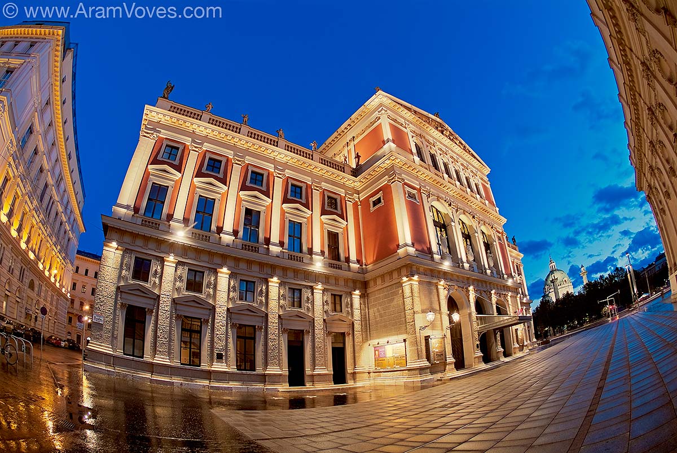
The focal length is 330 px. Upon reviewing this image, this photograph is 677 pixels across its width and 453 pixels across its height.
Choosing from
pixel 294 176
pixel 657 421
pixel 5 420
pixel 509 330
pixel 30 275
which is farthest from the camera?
pixel 30 275

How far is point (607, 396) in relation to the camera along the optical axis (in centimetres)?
464

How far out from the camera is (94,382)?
35.3 feet

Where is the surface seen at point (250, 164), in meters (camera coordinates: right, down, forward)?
(-6.12, -4.33, 23.11)

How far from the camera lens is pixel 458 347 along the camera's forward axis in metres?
25.2

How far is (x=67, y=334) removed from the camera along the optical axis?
180ft

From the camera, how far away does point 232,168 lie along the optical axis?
22.2 metres

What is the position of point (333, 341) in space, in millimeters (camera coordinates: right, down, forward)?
(-320, 7681, 22109)

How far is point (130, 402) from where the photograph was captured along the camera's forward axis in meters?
8.08

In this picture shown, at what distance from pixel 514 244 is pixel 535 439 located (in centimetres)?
5108

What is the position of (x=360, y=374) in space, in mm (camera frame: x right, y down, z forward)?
(1465, 9755, 21781)

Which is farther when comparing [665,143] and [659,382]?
[665,143]

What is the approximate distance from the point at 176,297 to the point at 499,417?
1644 centimetres

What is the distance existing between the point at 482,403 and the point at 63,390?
9.43 metres

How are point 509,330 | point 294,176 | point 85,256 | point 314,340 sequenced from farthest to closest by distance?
point 85,256
point 509,330
point 294,176
point 314,340

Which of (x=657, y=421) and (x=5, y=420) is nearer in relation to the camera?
(x=657, y=421)

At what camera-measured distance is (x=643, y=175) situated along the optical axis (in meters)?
28.6

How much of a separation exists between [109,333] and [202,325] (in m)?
4.21

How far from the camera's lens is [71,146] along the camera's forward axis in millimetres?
47438

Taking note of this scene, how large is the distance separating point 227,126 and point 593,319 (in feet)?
264

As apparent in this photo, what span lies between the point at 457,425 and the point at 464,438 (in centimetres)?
101

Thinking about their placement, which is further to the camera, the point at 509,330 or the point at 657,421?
the point at 509,330

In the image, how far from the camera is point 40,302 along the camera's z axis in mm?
38812
